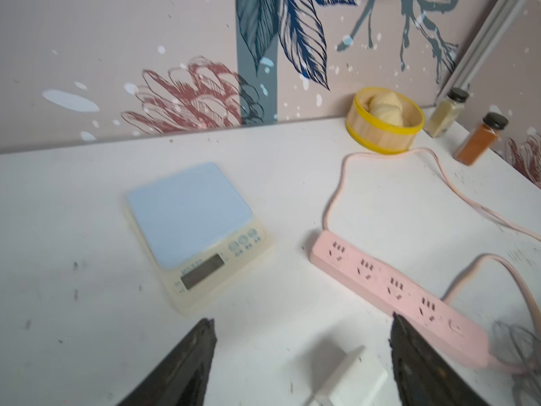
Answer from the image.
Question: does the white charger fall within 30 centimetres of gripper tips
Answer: yes

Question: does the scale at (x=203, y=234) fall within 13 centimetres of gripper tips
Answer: no

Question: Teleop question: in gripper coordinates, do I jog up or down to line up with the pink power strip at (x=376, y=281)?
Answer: down

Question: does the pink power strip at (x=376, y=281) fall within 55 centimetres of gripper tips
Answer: yes

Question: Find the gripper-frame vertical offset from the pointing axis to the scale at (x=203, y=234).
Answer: down 7.9 centimetres

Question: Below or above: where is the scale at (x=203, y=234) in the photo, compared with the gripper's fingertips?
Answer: above

